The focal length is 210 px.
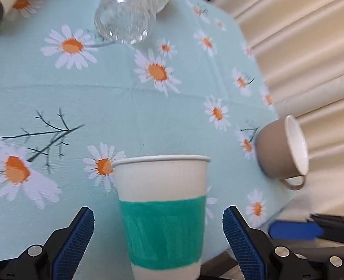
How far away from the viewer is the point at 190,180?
4.76 inches

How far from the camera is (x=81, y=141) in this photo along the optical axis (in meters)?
0.160

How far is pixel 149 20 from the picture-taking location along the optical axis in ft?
0.660

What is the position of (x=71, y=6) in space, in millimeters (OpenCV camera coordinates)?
(-118, -166, 192)

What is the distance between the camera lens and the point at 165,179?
0.377ft

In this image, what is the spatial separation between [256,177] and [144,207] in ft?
0.788

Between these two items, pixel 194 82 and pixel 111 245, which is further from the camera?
pixel 194 82

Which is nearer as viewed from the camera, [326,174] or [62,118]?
[62,118]

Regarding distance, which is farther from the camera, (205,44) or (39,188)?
(205,44)

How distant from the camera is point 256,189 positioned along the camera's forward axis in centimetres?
29.2

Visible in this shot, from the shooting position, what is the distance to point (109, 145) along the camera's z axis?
0.174 metres

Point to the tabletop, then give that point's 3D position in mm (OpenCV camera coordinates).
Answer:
[31, 93], at (-117, -42, 142)

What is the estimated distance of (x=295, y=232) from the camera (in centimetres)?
15.7

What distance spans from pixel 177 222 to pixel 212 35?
36.7cm

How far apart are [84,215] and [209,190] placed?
162 millimetres

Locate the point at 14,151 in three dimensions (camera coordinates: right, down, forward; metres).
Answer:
(-0.118, 0.006, 0.122)

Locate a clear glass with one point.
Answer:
(125,12)

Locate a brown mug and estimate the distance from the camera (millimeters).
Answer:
(280, 150), 272 millimeters

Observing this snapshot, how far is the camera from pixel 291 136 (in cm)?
31.9

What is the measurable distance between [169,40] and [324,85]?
2.300 feet
